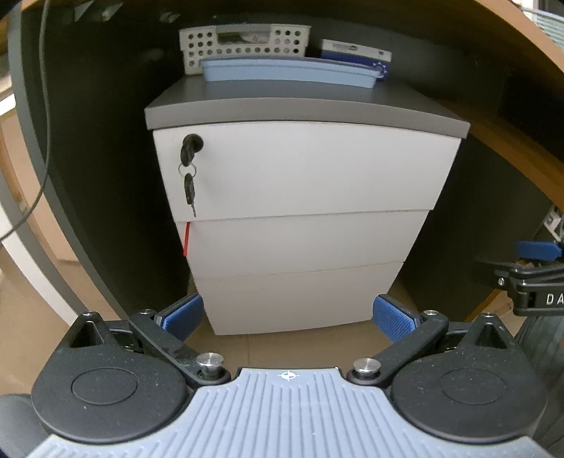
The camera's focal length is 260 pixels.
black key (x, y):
(x=190, y=146)
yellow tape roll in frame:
no
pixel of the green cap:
no green cap in view
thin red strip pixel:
(x=186, y=240)
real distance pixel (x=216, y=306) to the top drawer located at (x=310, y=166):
34.0 centimetres
